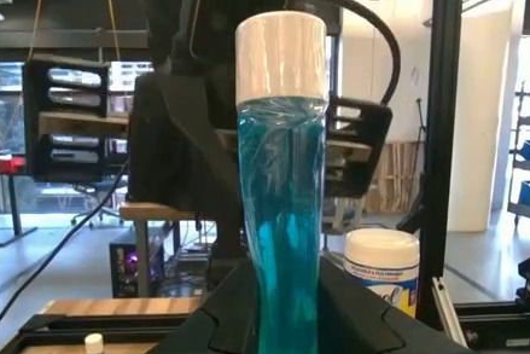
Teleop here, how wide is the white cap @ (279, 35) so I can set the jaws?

0.8 inches

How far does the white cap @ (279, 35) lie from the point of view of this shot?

3.5 inches

